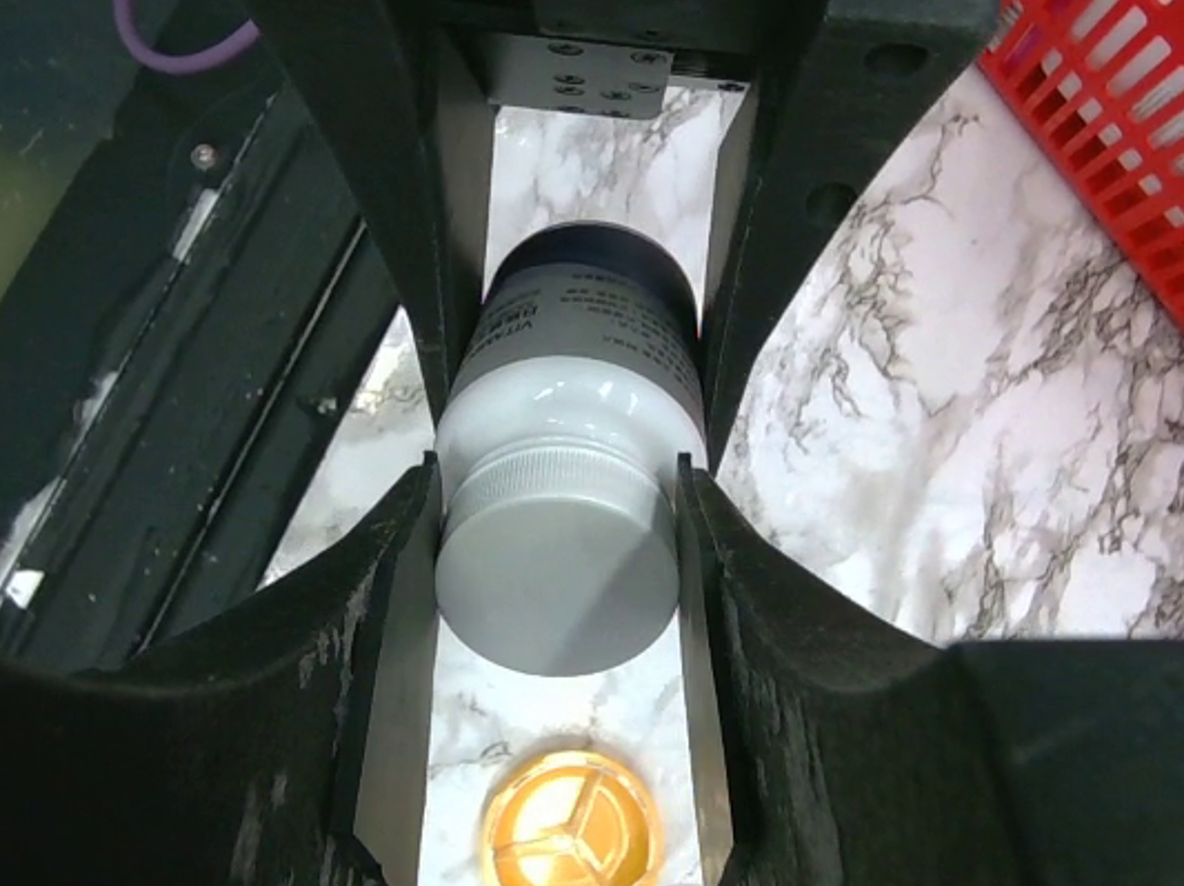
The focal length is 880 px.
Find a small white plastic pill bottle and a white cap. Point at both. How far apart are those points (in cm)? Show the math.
Small white plastic pill bottle: at (572, 418), depth ≈ 14.4 cm
White cap: at (556, 567), depth ≈ 13.7 cm
Offset in the image plane ≈ 2.3 cm
Depth offset = 14.4 - 13.7 = 0.7 cm
Distance = √(offset in the image plane² + depth offset²) = √(2.3² + 0.7²) = 2.4 cm
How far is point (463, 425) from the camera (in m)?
0.150
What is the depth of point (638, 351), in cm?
15.6
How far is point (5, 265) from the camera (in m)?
0.390
